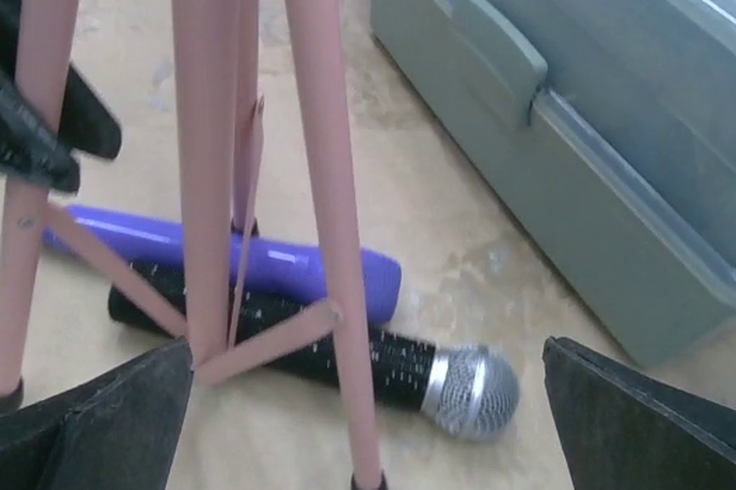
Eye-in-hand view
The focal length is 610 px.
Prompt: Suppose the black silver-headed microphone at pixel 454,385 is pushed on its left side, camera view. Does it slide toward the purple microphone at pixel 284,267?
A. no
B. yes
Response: A

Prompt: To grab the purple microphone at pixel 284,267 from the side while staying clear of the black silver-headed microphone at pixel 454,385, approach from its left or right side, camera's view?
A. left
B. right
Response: A

